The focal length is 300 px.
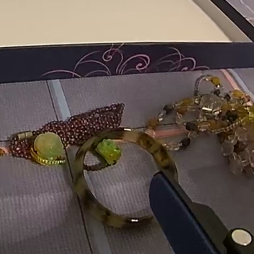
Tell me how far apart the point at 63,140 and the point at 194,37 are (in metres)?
0.197

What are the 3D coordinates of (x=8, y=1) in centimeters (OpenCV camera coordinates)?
(-11.7, -12.9, 26.3)

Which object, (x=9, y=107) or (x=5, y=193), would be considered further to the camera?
(x=9, y=107)

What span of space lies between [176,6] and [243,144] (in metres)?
0.211

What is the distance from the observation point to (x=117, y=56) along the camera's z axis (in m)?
0.212

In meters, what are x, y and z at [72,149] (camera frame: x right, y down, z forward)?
(-0.032, 0.014, 0.176)

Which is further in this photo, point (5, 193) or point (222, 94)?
point (222, 94)

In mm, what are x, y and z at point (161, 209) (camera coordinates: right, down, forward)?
(14, 31, 108)

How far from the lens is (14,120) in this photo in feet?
0.579

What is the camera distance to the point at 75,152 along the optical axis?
174 millimetres

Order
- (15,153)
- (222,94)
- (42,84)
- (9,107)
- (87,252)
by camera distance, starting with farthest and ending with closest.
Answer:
(222,94)
(42,84)
(9,107)
(15,153)
(87,252)

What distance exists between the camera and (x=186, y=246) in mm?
91

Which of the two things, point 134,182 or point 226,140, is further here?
point 226,140

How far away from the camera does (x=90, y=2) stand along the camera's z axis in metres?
0.296

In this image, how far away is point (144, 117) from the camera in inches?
8.18

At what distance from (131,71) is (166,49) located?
0.109 ft

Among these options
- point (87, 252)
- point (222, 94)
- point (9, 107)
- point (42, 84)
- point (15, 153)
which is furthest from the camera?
point (222, 94)

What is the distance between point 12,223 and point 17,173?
0.030 meters

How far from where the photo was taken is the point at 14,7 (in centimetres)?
25.8

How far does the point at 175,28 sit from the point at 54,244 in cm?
24.9

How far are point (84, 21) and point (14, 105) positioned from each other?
0.127 meters

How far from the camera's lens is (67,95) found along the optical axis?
20.2cm

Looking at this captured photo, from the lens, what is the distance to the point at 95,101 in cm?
20.6
